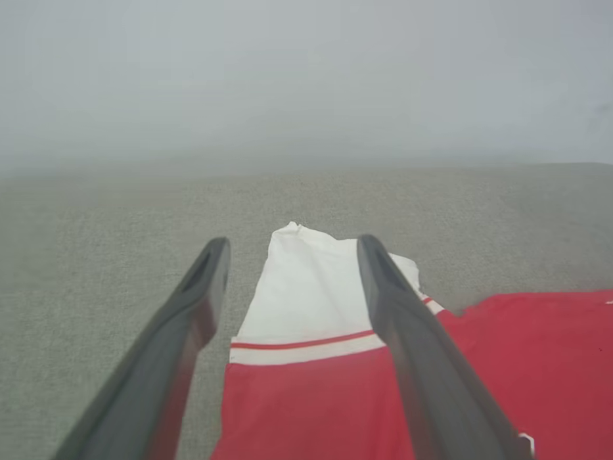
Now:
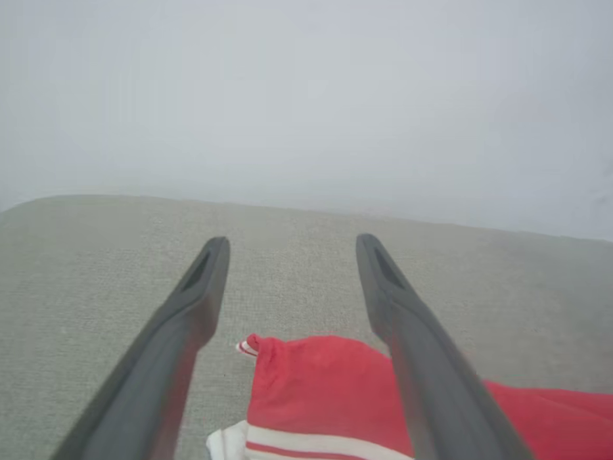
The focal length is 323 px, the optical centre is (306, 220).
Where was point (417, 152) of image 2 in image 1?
[400, 69]
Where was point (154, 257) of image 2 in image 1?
[38, 337]
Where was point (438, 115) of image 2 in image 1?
[430, 12]
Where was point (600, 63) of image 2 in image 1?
out of view
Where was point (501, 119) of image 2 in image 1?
[511, 14]
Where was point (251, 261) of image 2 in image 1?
hidden
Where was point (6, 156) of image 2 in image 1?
out of view
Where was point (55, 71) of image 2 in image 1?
out of view
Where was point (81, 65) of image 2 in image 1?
out of view
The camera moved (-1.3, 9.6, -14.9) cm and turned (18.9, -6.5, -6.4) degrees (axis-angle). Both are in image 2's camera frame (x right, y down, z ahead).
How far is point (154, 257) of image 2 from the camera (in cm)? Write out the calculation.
Same point in image 1: (38, 337)
Lens distortion: too large to triangulate
Depth by eye ≈ 36.1 cm
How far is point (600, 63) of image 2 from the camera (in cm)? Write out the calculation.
Same point in image 1: out of view, so can't triangulate
Depth by eye ≈ 59.0 cm
